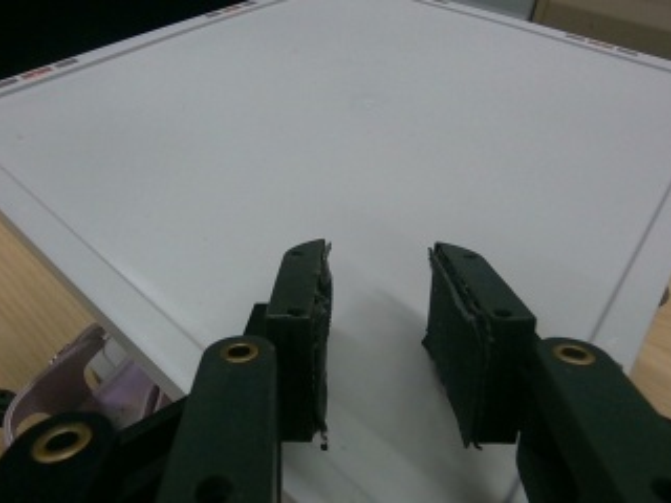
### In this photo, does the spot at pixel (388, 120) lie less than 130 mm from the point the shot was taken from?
No

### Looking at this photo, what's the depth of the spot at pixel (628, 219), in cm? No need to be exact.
14 cm

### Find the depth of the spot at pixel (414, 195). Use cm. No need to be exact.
14 cm

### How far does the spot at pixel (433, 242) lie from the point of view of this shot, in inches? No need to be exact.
5 in

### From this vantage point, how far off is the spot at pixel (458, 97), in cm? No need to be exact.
19 cm

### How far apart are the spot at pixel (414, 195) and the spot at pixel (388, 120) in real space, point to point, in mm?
46 mm

